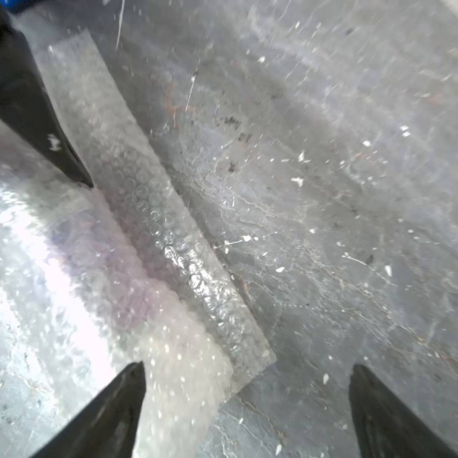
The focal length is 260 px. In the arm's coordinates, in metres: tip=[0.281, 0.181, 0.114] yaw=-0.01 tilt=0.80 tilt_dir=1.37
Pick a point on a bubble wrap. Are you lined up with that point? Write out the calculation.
Bubble wrap: at (115, 151)
Where the gripper would land if lowered straight down: (227, 347)
Offset right in the picture ≈ -0.100 m
Offset up in the picture ≈ 0.144 m
Picture right, in the arm's axes = (cos(yaw), sin(yaw)) = (cos(-0.01), sin(-0.01)) = (1.000, -0.010)
Picture up, in the arm's axes = (-sin(yaw), cos(yaw)) = (0.010, 1.000)
Move = offset right · picture right + offset up · picture up = -0.100 · (1.000, -0.010) + 0.144 · (0.010, 1.000) = (-0.099, 0.145) m
Target = tip + move = (0.281, 0.181) + (-0.099, 0.145) = (0.182, 0.326) m
Distance to move = √((-0.099)² + 0.145²) = 0.176 m
Lined up (within 0.02 m)? 0.176 ≥ 0.02, so no
